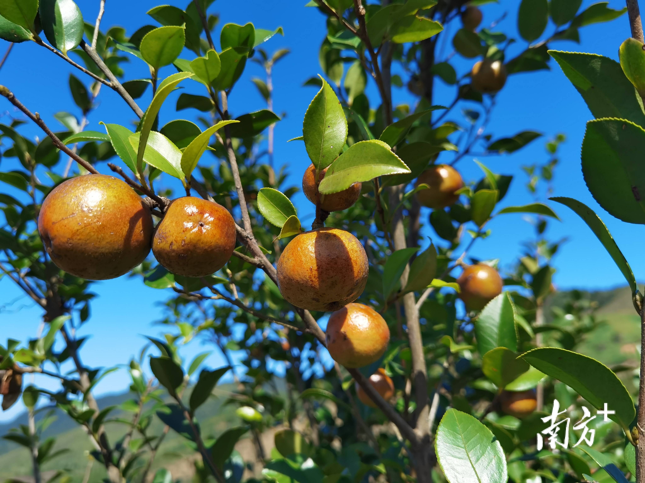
1. Along the viewing direction, how far away is the glossy green leaf @ (586, 379)?
18.7 centimeters
2. What is the distance between the camera and the camellia oleifera fruit @ (95, 227)?
18.3 centimeters
3. Report the point-to-point distance between the camellia oleifera fruit @ (95, 227) and the glossy green leaf @ (586, 379).
19.4 centimeters
4. I'm wondering how far the surface at (640, 64) is from the surface at (301, 248).
13.6 centimeters
